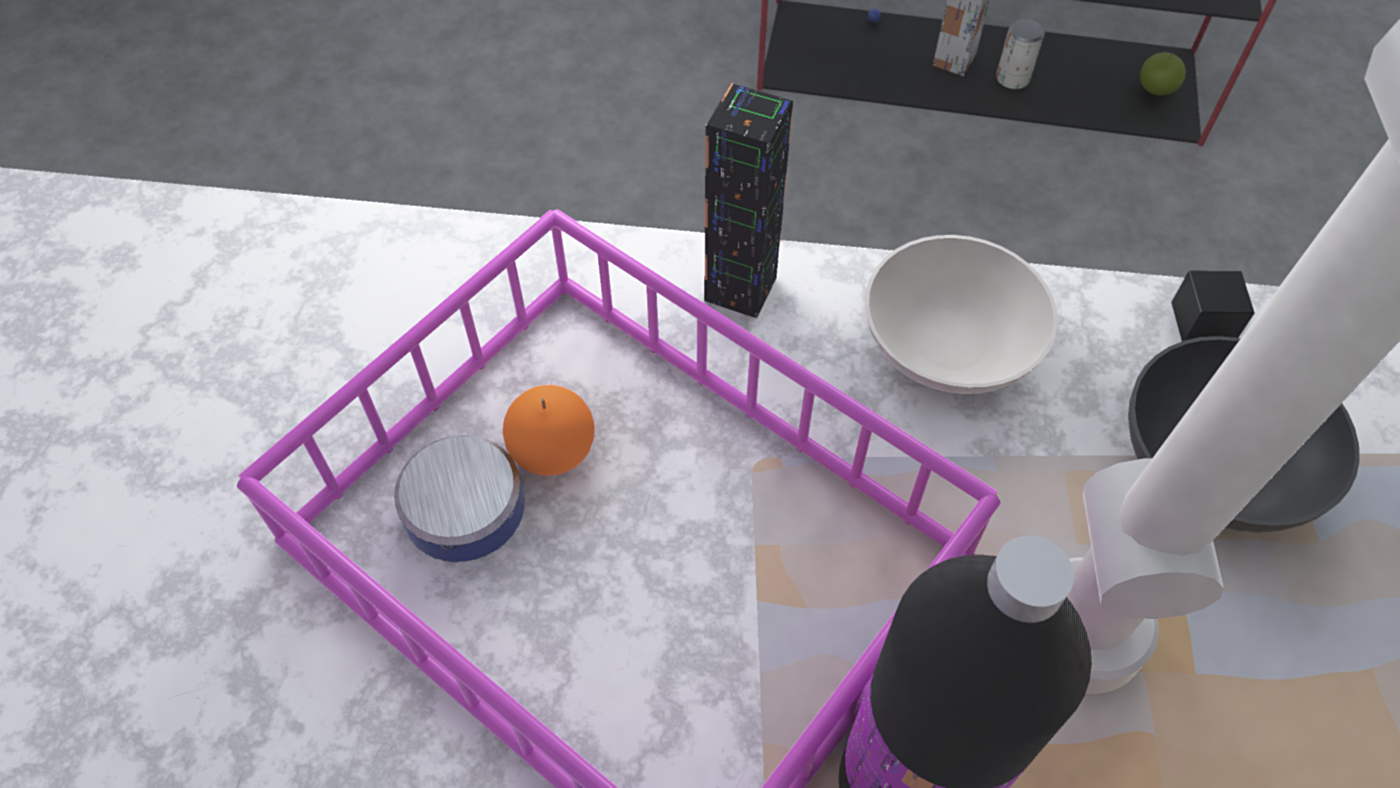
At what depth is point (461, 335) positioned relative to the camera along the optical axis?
2.932 ft

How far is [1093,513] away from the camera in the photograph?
646mm

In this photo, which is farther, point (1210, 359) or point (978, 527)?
point (1210, 359)

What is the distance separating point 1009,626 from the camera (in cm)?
45.9

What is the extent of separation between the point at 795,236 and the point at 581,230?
1270 millimetres

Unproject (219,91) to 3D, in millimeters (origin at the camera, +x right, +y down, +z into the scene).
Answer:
(-944, -595, 2266)

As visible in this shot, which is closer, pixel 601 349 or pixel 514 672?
pixel 514 672

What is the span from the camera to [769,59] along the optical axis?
2314 mm

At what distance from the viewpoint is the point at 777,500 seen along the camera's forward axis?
2.673 ft

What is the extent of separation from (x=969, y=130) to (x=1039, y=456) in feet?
4.951

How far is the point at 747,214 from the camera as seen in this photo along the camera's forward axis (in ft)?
2.655

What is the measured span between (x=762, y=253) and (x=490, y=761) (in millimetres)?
394

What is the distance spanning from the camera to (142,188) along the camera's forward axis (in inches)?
38.46

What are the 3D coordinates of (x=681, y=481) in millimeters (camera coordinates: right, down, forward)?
(-13, 62, 824)

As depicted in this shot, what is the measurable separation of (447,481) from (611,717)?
0.193 m

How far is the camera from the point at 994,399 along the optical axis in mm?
863

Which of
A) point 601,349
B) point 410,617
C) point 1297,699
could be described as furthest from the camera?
point 601,349

